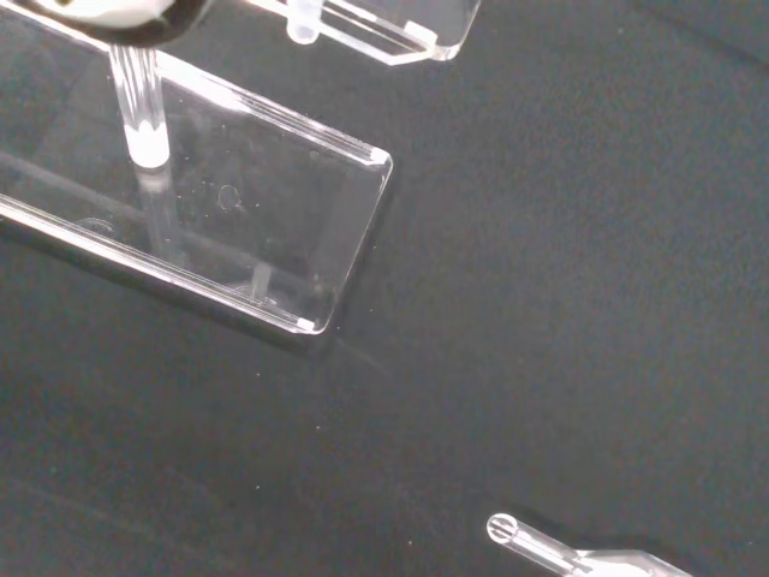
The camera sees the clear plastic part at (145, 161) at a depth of 32 centimeters.
